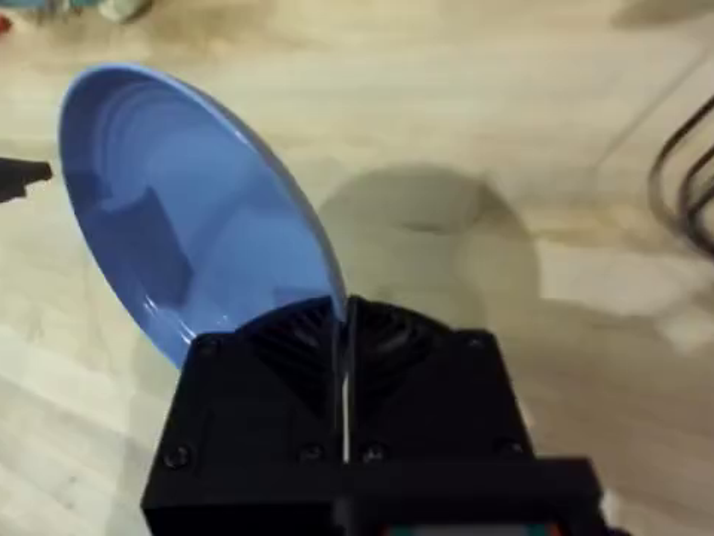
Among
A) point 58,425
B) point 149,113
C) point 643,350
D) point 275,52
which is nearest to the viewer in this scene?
point 149,113

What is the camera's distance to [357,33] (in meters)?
0.43

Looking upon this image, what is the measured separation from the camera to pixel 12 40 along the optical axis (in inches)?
27.06

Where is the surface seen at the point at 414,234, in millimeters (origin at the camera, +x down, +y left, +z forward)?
(-24, -40, 390)

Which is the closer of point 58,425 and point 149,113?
point 149,113

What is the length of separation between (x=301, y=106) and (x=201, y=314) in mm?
253

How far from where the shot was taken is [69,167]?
22.8cm

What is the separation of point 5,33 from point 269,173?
2.403 feet

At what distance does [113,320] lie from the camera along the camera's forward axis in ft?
1.74

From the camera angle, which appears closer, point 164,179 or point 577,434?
point 164,179

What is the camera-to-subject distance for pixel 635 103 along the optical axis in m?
0.33

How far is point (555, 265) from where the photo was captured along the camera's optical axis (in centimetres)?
34.3

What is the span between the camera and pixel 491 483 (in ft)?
0.36

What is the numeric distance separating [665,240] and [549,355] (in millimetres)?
93

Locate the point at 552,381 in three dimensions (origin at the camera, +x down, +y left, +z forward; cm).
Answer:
(6.9, -11.9, 33.7)

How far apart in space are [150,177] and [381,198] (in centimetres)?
20.7

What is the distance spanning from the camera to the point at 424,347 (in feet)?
0.54

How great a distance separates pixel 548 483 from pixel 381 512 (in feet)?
0.11

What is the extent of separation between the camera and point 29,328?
0.60 m

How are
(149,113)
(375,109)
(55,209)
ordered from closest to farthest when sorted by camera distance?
(149,113)
(375,109)
(55,209)

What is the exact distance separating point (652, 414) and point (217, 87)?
42.7cm

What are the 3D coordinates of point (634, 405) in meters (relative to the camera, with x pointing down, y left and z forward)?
(0.078, -0.157, 0.316)

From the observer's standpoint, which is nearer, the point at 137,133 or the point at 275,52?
the point at 137,133
